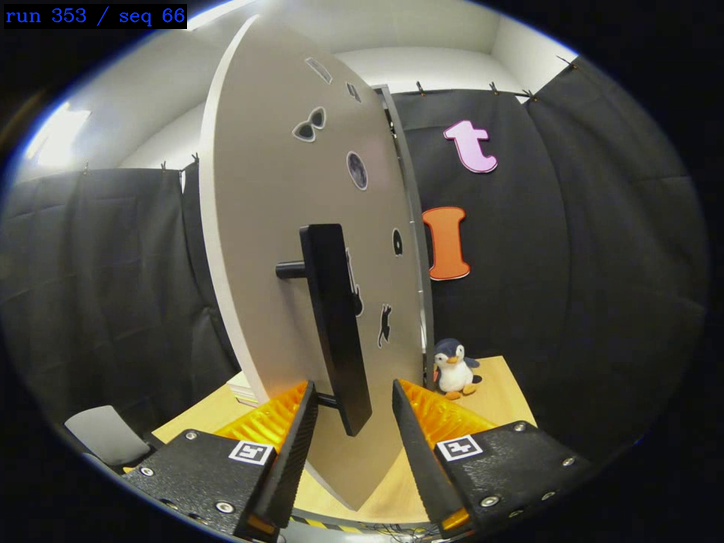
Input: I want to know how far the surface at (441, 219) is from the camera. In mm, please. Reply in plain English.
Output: From the lens, the surface at (441, 219) is about 829mm away.
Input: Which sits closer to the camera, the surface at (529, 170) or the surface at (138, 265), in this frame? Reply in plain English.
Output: Of the surface at (529, 170) and the surface at (138, 265), the shallower in depth is the surface at (529, 170).
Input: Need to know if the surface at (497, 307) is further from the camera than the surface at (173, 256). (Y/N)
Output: N.
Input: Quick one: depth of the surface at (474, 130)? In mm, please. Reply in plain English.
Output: Seen from the camera, the surface at (474, 130) lies at a depth of 737mm.
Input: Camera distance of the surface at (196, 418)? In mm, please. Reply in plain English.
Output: The range from the camera to the surface at (196, 418) is 538mm.
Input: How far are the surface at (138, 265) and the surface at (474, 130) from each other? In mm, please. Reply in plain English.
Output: A string stretched from the surface at (138, 265) to the surface at (474, 130) would measure 1654mm.
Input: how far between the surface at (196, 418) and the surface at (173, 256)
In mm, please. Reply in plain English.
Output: The estimated distance from the surface at (173, 256) to the surface at (196, 418) is 925mm.
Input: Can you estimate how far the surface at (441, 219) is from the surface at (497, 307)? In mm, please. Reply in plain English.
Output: As the crow flies, the surface at (497, 307) to the surface at (441, 219) is 419mm.
